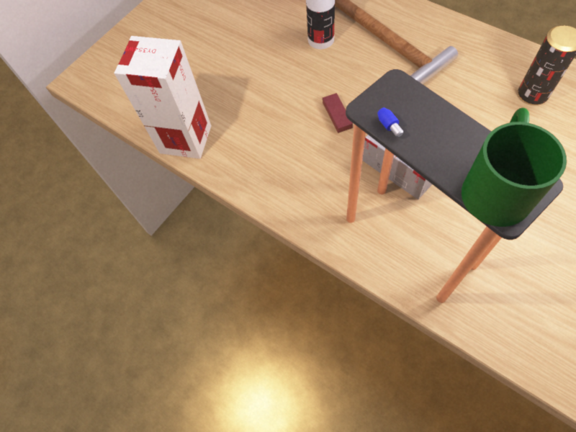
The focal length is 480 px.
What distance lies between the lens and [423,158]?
50.1 cm

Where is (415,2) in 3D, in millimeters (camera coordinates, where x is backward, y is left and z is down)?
(-970, -260, -436)

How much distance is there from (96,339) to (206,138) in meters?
0.989

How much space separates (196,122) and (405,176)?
35.4 cm

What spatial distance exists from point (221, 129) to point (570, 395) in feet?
2.219

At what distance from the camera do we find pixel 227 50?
3.121 feet

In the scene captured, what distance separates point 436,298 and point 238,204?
13.63 inches

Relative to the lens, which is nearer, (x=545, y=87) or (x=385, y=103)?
(x=385, y=103)

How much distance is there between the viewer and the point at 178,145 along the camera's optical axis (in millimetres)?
814

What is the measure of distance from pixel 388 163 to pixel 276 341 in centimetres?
94.2

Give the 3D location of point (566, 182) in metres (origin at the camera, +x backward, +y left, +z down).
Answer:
(-0.768, -0.450, -0.054)

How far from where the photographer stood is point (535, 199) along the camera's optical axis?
41.4 centimetres

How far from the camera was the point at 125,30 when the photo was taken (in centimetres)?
99.7

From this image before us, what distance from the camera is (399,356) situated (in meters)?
1.444

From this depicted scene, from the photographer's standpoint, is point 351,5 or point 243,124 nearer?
point 243,124

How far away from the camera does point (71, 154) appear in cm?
187.1

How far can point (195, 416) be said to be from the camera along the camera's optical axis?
1.412 meters

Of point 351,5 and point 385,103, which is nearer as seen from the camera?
point 385,103

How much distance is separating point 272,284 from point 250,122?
0.811 m

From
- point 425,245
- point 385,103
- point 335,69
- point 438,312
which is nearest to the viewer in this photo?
point 385,103

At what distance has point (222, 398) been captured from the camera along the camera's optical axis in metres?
1.429

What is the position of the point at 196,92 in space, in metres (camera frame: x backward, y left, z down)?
(-0.778, 0.149, -0.202)

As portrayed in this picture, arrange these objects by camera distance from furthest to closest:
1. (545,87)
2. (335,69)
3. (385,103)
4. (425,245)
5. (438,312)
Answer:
1. (335,69)
2. (545,87)
3. (425,245)
4. (438,312)
5. (385,103)
